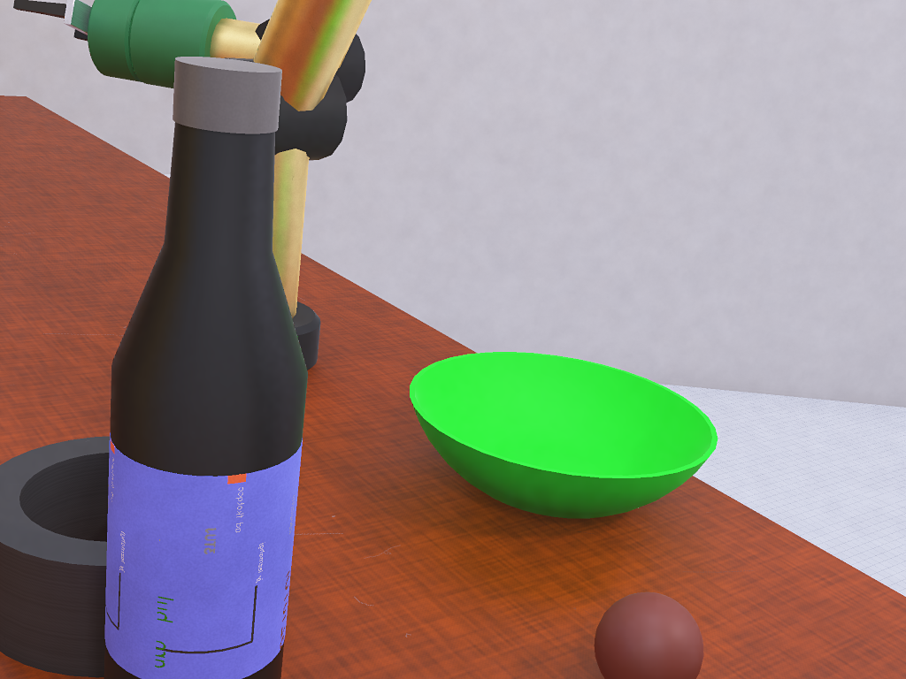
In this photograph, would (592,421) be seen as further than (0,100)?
No

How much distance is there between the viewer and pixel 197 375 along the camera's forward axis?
0.31 meters

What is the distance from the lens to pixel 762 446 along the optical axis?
2.96 m

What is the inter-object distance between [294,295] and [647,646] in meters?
0.38

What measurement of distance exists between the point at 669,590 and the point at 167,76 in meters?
0.56

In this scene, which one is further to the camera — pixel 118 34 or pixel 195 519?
pixel 118 34

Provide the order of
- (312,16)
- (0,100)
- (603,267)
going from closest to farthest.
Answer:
(312,16), (0,100), (603,267)

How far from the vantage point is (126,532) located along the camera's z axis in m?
0.33

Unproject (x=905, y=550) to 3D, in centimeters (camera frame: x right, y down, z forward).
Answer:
(105.4, 49.1, 247.7)

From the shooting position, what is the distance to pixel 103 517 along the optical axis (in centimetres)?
47.4

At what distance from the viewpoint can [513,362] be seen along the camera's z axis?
25.87 inches

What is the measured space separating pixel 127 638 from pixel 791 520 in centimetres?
241.7

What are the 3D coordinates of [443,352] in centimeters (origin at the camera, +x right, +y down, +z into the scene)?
(-0.7, 0.9, 78.4)

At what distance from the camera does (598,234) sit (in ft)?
10.37

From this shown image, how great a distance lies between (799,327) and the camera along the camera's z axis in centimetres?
330.4

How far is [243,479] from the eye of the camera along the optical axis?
319 millimetres

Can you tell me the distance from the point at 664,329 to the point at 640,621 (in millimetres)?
2929

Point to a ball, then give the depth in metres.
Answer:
[648, 639], 0.404 metres
